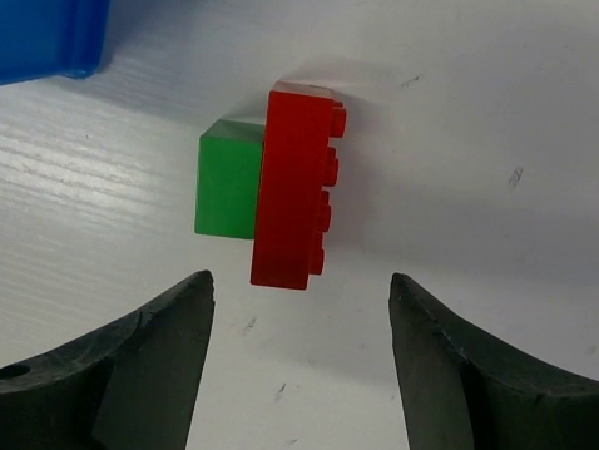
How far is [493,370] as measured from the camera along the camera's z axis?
75 millimetres

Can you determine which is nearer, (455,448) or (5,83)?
(455,448)

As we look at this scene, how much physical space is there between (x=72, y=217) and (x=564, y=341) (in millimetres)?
210

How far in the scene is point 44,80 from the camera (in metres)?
0.173

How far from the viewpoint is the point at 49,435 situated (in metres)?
0.062

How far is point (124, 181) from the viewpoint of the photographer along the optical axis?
0.186 metres

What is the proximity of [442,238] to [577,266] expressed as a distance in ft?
0.189

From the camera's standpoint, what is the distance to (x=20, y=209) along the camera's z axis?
19.1 cm

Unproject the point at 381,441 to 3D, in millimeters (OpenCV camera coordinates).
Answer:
(39, 102, 229)

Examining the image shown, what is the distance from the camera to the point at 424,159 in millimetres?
181

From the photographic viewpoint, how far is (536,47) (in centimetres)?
16.6

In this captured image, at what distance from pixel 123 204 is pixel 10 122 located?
0.048 meters

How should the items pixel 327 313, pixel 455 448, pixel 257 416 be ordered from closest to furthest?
pixel 455 448 < pixel 327 313 < pixel 257 416

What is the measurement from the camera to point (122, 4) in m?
0.164

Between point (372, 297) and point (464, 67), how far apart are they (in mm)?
95

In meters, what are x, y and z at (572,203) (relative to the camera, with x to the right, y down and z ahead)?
(0.105, -0.008, 0.185)

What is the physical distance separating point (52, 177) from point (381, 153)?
0.404 feet

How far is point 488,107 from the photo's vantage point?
17.3 centimetres

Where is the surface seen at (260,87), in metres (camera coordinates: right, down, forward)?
(-0.014, -0.048, 0.173)

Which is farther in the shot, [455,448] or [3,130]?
[3,130]

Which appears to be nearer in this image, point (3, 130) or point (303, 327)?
point (3, 130)

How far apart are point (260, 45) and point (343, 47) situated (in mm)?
29

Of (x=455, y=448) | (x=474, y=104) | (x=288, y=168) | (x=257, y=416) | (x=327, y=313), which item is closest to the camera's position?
(x=455, y=448)
